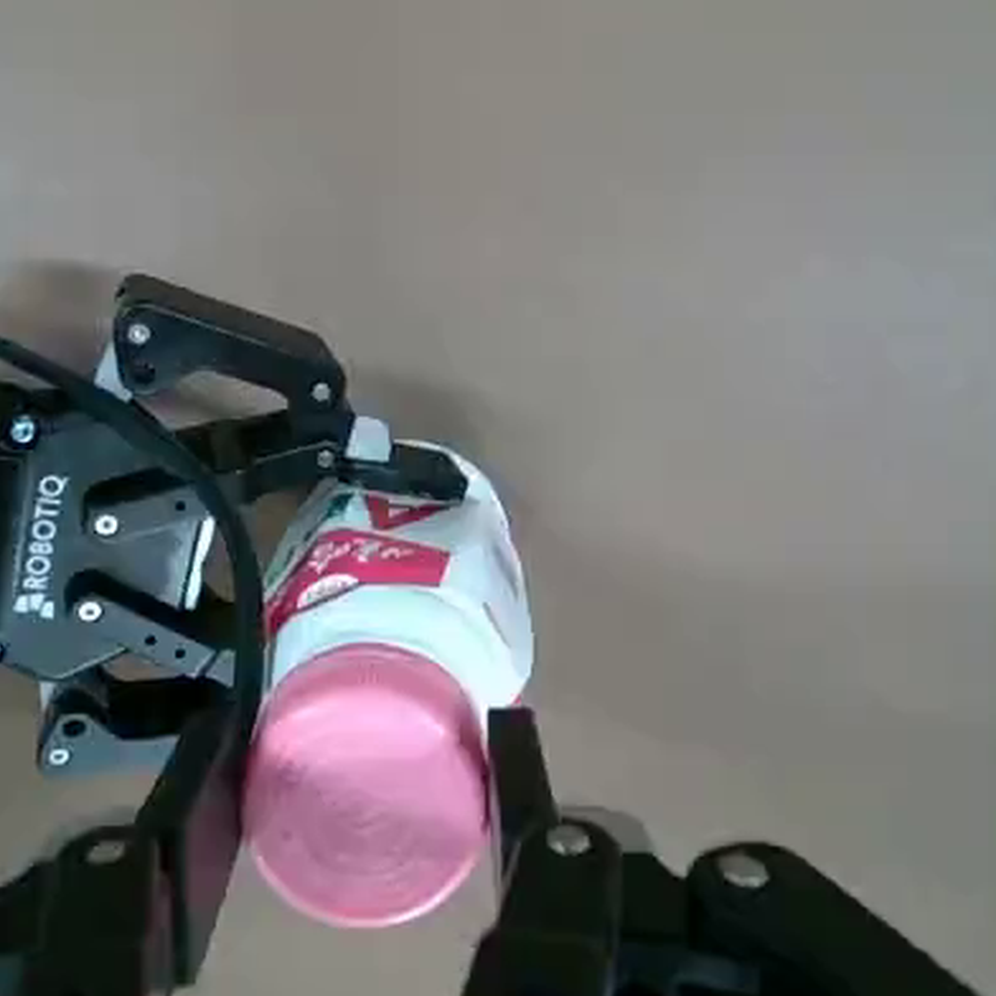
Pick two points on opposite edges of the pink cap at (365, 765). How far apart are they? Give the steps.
True size: about 3.8 cm
Opposite edges: (365, 646), (365, 926)
Size in the image = 926 - 646 = 280 px
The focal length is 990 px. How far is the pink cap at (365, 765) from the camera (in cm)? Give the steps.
Depth = focal length * true size / size in the image = 990 * 3.8 / 280 = 13.4 cm
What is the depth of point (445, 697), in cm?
14.2
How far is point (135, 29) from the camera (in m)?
0.35
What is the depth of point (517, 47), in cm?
35.3
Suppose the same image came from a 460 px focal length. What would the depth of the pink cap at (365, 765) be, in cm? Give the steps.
Depth = focal length * true size / size in the image = 460 * 3.8 / 280 = 6.2 cm
